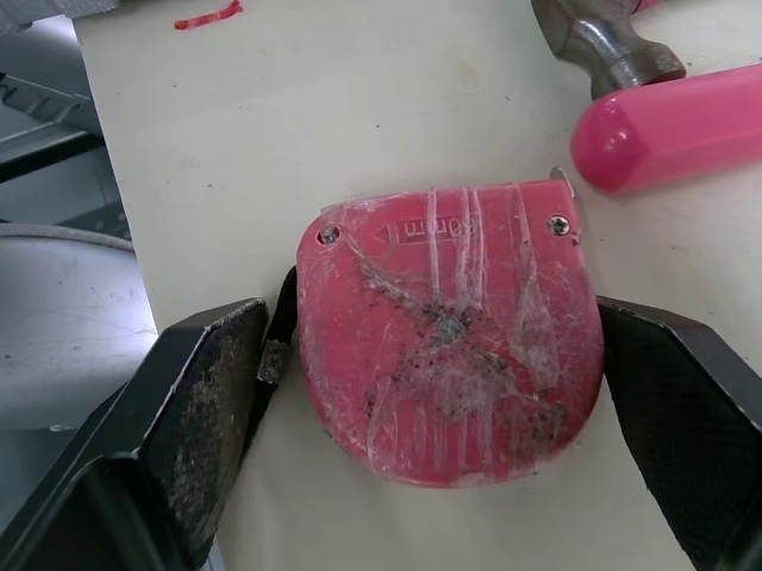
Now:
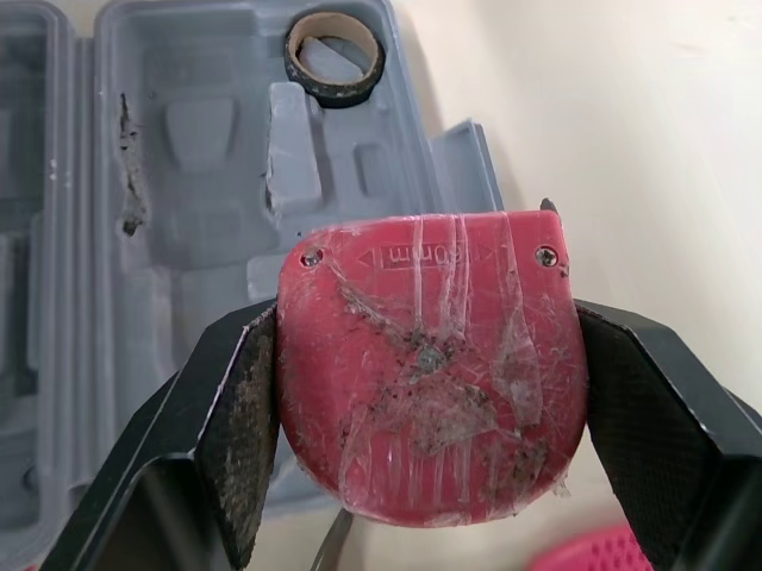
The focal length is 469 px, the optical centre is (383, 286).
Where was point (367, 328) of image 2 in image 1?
moved
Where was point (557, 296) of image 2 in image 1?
moved
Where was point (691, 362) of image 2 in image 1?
on the gripper
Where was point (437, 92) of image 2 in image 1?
out of view
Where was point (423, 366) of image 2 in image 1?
moved
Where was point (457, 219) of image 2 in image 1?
moved
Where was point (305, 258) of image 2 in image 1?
moved
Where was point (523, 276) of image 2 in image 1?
moved
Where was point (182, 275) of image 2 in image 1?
out of view
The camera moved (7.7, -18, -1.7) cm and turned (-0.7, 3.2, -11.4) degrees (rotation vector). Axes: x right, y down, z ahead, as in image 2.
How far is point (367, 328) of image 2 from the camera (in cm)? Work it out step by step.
Match in image 1: it moved, so can't triangulate
Estimated depth ~ 8.6 cm
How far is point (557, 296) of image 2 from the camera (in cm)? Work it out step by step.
Match in image 1: it moved, so can't triangulate
Estimated depth ~ 8.8 cm
